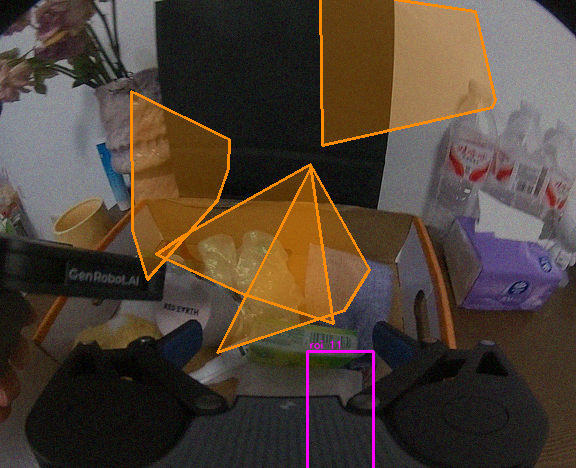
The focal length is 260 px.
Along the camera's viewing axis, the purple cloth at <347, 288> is 25.2 centimetres out.
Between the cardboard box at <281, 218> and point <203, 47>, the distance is 20.5 centimetres.
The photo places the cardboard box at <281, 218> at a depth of 28.5 centimetres.
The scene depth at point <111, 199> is 59.5 centimetres.
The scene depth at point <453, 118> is 24.7 centimetres.
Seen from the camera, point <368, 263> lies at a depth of 28.4 centimetres.
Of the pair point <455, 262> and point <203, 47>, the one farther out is point <455, 262>.
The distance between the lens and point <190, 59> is 20.6 centimetres.
